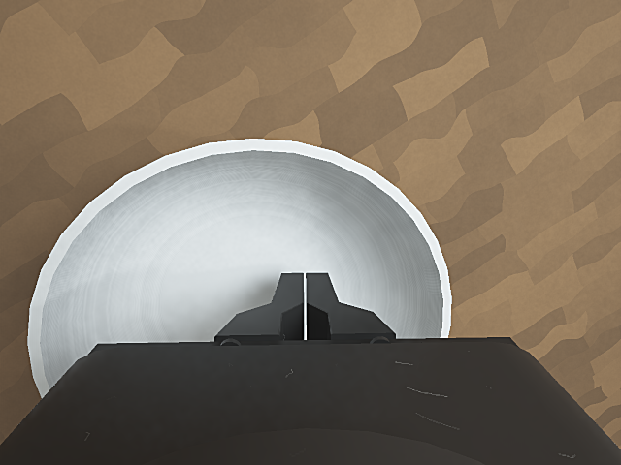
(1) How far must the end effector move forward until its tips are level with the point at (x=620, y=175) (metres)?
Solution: ~0.041 m
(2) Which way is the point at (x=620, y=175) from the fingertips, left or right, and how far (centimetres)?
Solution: Right by 13.9 cm
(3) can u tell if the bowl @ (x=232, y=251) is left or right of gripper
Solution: Left
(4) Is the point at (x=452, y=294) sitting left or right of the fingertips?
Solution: Right
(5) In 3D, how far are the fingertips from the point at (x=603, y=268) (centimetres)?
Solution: ~14.9 cm
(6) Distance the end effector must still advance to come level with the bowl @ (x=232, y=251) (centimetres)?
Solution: ~0.7 cm
